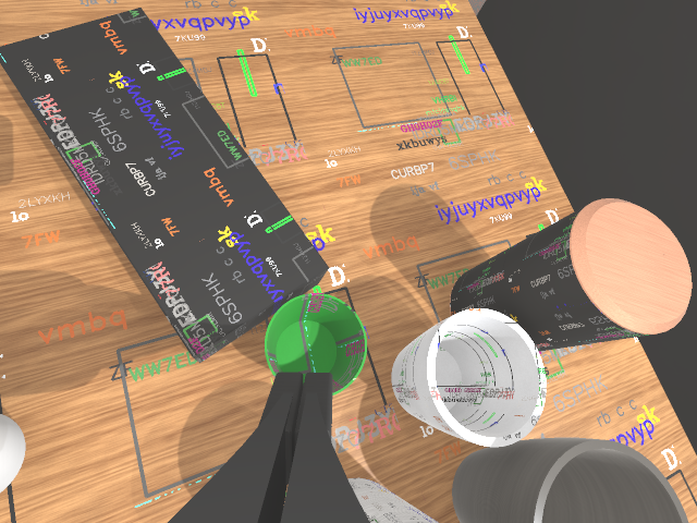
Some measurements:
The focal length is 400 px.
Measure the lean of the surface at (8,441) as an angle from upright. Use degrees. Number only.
4
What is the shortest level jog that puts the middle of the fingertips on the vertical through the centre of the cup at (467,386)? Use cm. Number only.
9.5
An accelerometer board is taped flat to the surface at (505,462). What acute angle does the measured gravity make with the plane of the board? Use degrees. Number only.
7
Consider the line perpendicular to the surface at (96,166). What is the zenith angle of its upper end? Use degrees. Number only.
0
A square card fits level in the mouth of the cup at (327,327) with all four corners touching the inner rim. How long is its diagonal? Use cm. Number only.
5.3
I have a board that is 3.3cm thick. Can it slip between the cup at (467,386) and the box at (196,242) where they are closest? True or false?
true
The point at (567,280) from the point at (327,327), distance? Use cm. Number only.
13.8
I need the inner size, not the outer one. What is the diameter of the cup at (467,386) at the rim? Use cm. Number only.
5.8
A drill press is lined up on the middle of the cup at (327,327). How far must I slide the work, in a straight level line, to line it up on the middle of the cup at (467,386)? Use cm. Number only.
8.4
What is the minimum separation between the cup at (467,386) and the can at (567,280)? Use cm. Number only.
0.4
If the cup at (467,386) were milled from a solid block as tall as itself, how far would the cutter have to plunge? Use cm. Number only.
6.6
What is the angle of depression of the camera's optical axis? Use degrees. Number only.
67
